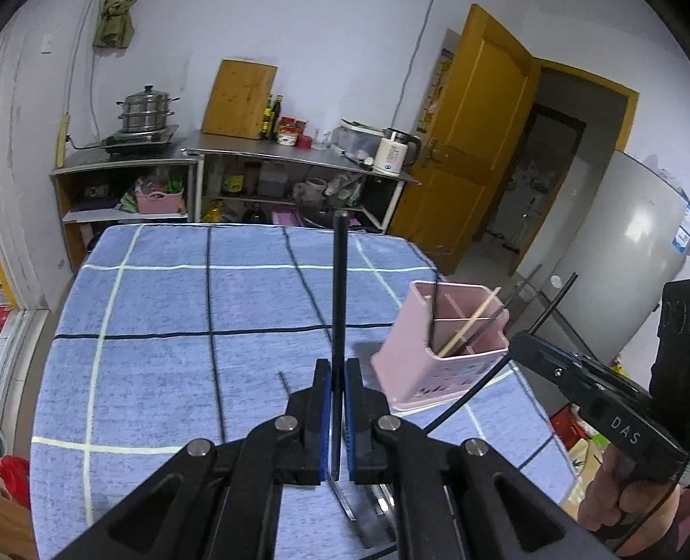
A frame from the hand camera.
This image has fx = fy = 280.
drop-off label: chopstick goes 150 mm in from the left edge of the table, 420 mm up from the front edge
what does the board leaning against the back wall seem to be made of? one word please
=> wood
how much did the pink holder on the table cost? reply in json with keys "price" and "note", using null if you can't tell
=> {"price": null, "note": "can't tell the price from the photo"}
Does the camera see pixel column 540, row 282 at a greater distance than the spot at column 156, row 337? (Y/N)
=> Y
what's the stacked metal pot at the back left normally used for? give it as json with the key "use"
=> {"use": "steaming or cooking food"}
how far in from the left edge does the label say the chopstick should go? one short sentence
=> it should go 150 mm in from the left edge.
